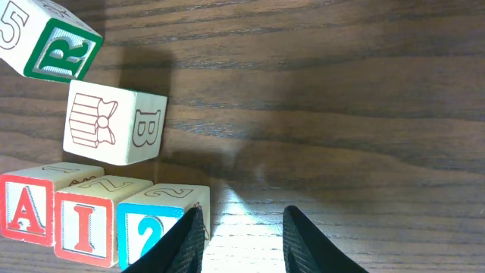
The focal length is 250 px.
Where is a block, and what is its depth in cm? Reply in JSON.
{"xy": [115, 117], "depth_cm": 9.4}
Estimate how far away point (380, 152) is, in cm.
10.2
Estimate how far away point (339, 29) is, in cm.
10.2
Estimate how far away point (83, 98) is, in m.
0.096
